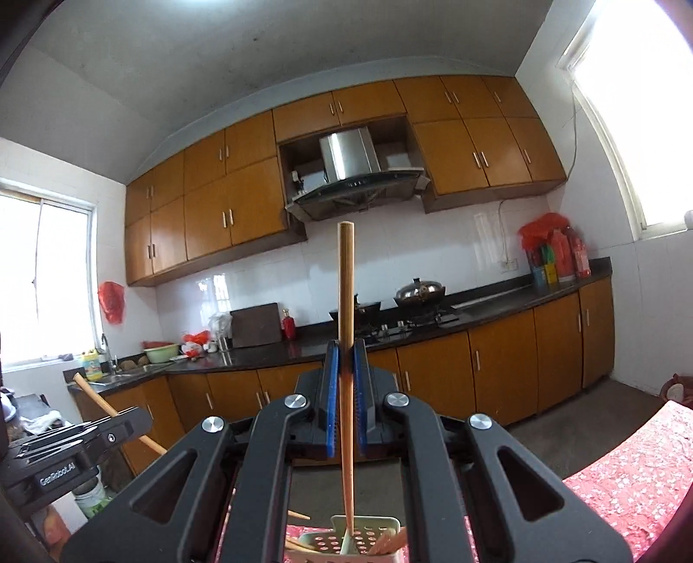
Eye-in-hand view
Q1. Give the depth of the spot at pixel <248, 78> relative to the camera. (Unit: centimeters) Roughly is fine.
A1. 154 cm

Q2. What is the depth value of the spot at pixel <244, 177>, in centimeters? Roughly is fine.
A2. 165 cm

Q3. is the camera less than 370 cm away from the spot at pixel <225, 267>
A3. Yes

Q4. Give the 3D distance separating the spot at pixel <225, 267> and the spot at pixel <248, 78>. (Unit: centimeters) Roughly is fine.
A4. 158 cm

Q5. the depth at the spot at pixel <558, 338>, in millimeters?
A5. 1158 mm

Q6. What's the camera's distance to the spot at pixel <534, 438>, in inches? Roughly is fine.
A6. 40 in

